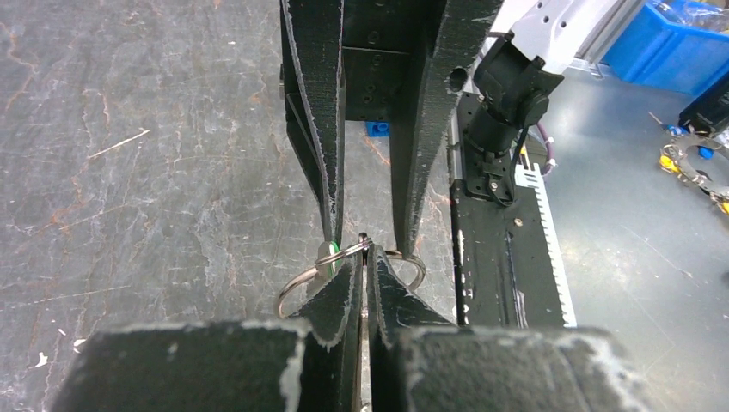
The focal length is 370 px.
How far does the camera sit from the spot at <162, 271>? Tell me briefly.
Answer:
The distance from the camera to the spot at <162, 271> is 34.6 cm.
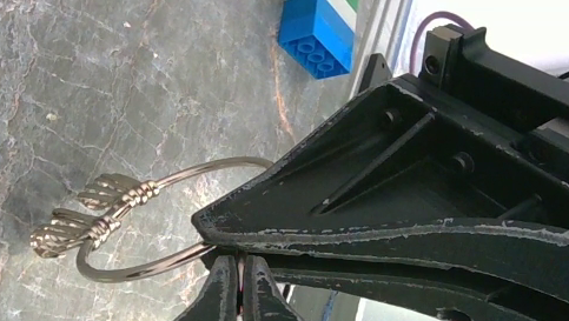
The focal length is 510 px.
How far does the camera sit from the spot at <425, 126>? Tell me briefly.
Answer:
The distance from the camera to the spot at <425, 126> is 15.6 cm.
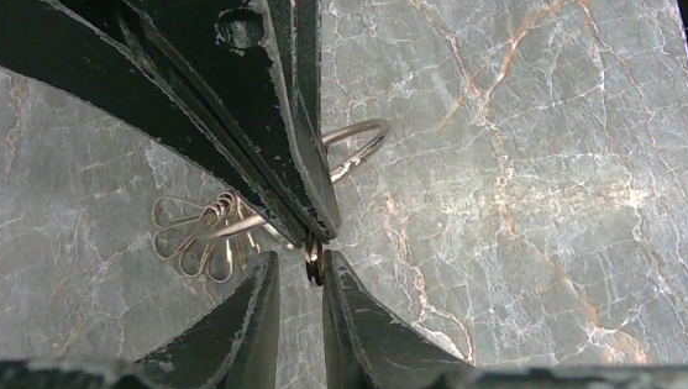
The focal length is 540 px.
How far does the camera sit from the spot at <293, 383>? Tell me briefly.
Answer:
The distance from the camera to the spot at <293, 383> is 22.0 cm.
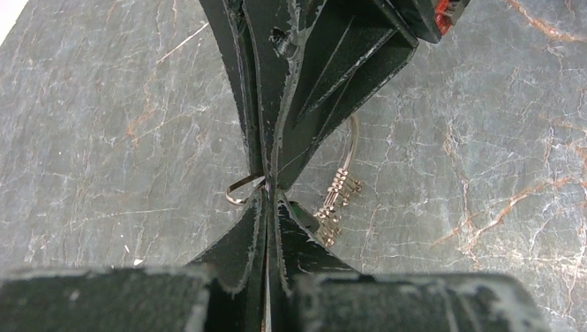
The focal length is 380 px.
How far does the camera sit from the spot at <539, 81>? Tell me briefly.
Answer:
The distance from the camera to the spot at <539, 81> is 26.4 cm.
